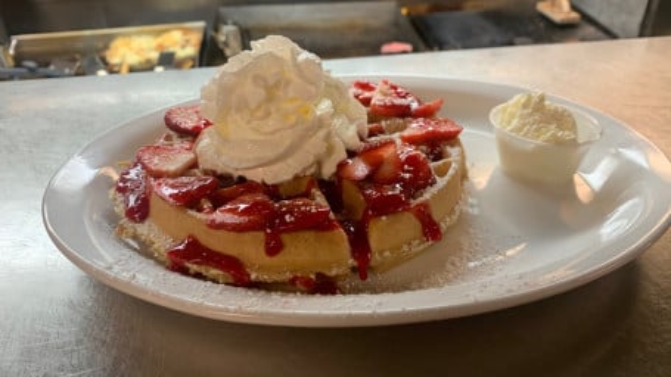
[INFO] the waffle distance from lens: 52.8 centimetres
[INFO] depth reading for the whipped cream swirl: 55.2 centimetres
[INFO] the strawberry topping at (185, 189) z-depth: 55.2 centimetres
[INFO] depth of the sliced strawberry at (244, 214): 52.5 centimetres
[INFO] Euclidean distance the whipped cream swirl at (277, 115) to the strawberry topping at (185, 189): 6.2 centimetres
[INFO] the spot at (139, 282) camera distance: 49.2 centimetres
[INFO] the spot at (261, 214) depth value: 52.5 centimetres
